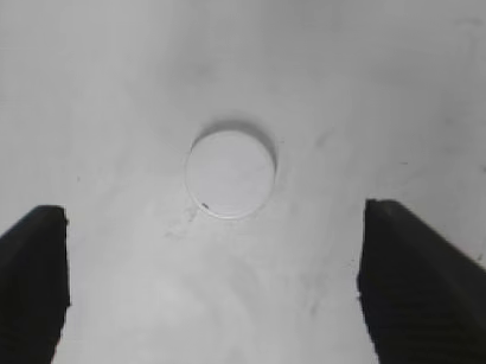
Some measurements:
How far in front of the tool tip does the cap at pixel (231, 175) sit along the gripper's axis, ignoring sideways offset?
12.0 centimeters.
